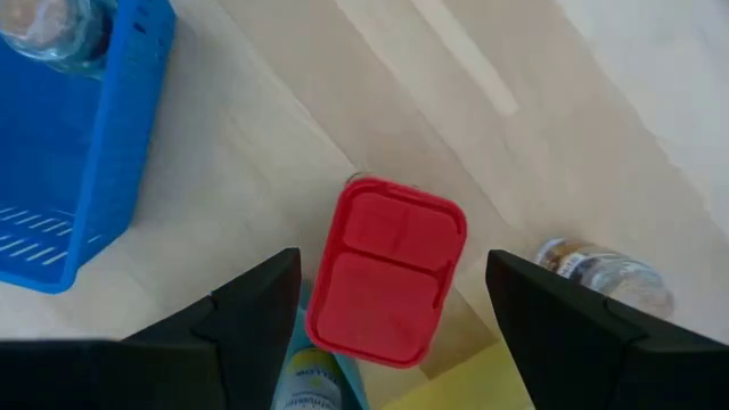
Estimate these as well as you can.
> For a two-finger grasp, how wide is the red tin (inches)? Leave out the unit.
1.8
